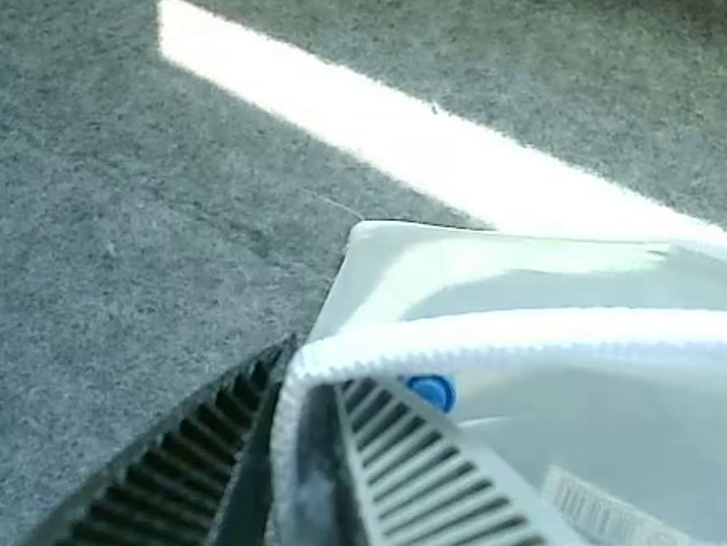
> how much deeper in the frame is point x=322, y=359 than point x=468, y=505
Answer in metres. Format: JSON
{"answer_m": 0.025}
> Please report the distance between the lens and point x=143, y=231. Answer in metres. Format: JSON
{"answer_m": 0.305}
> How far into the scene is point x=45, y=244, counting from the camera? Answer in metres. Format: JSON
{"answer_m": 0.301}
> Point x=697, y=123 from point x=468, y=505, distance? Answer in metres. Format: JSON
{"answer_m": 0.299}
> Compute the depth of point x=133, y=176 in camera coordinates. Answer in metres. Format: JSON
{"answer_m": 0.314}
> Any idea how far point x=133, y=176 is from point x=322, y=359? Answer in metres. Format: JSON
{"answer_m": 0.224}
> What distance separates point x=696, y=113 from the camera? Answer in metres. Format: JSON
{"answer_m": 0.344}
